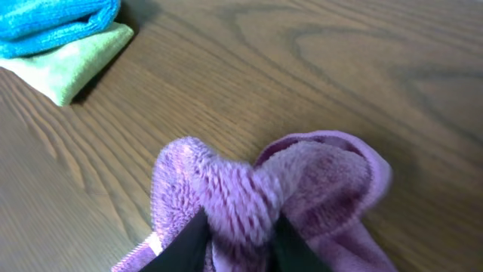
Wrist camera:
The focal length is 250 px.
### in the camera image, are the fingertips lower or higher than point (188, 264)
higher

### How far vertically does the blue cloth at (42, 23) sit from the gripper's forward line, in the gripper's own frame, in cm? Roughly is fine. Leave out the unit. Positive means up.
7

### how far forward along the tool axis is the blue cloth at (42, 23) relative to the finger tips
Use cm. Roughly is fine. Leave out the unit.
23

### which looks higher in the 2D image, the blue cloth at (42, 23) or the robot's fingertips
the blue cloth at (42, 23)

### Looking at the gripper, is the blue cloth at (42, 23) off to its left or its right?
left

